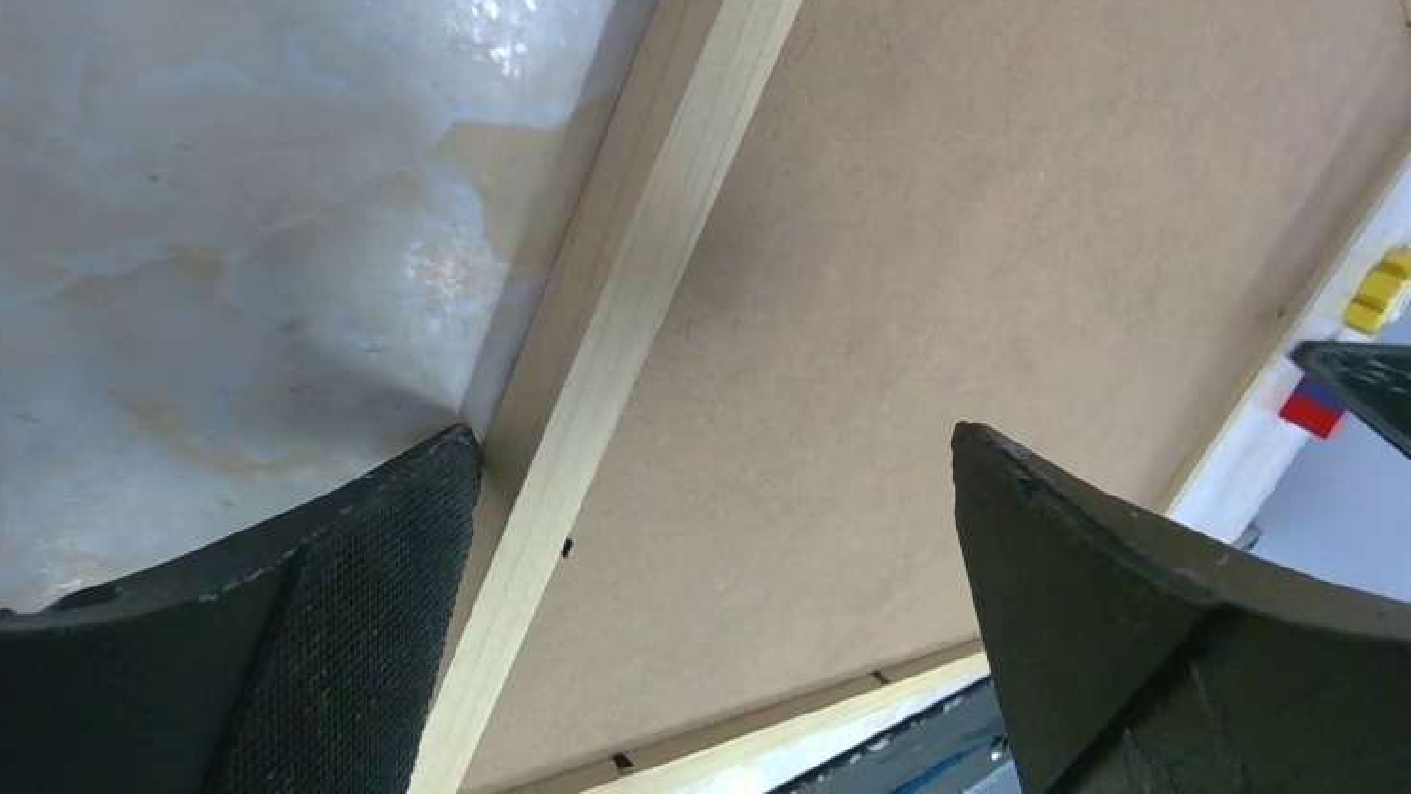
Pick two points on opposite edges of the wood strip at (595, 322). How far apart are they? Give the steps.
Physical size ≈ 2.0 cm
Edges: (545, 300), (649, 346)
Size in the image = sqrt((649 - 545)^2 + (346 - 300)^2) = 114 px
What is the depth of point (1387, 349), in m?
0.360
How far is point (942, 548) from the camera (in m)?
0.308
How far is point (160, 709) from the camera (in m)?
0.063
